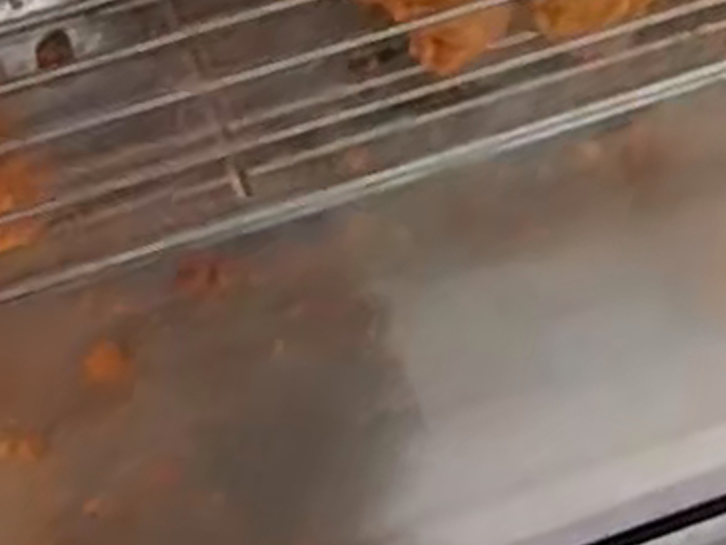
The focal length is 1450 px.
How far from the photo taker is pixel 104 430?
55.3 cm

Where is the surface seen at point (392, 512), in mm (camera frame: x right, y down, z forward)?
(11, 91, 553)

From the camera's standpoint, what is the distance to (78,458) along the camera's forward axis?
1.800ft

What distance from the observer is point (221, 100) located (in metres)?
0.54

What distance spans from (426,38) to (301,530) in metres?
0.19

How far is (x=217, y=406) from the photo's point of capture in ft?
1.83

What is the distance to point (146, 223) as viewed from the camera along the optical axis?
535 millimetres

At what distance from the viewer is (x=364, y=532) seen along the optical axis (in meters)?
0.55

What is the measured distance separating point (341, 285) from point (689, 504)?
0.15 metres

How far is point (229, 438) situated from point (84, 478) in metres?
0.06

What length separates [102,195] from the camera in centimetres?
52.4

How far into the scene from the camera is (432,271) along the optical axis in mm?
580

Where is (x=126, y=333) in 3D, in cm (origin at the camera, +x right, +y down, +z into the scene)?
(-9.3, 2.4, 56.3)

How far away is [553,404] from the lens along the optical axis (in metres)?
0.56

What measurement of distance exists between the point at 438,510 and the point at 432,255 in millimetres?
101

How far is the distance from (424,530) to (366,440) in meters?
0.04

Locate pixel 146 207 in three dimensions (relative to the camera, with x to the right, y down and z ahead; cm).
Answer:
(-8.0, -2.4, 53.4)

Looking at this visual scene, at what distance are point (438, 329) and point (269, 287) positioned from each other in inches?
2.70
